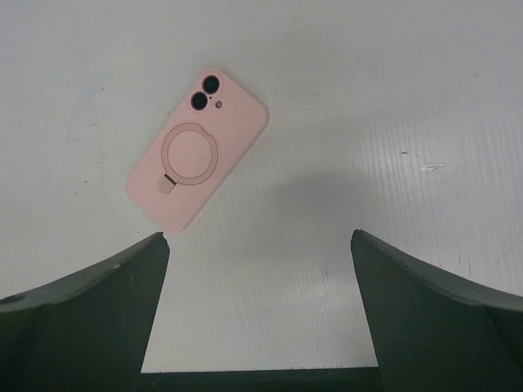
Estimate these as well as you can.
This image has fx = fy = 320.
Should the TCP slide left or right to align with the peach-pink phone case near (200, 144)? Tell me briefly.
Pretty sure it's left.
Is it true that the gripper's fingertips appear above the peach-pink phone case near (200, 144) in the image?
No.
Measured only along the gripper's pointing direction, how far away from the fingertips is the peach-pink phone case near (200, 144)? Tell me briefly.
Still 13.8 centimeters.
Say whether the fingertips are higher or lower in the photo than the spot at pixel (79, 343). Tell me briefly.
The fingertips are higher in the photo.
